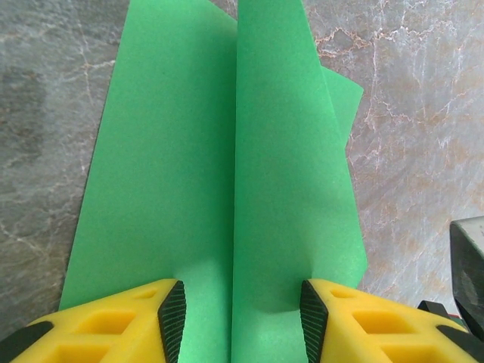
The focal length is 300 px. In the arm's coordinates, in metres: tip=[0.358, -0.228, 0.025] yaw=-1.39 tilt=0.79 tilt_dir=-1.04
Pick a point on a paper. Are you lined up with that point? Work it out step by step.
Paper: at (156, 219)
Going straight down, the gripper lands at: (218, 278)
Error right in the picture ≈ -0.021 m
Error up in the picture ≈ 0.026 m
Picture right, in the arm's axes = (cos(yaw), sin(yaw)) = (cos(-1.39), sin(-1.39)) = (0.180, -0.984)
Picture up, in the arm's axes = (-sin(yaw), cos(yaw)) = (0.984, 0.180)
Move = error right × picture right + error up × picture up = -0.021 × (0.180, -0.984) + 0.026 × (0.984, 0.180) = (0.022, 0.025) m
New position = tip + move = (0.358, -0.228) + (0.022, 0.025) = (0.380, -0.203) m
Distance to move = √(0.022² + 0.025²) = 0.033 m
Lined up (within 0.02 m)? 0.033 ≥ 0.02, so no
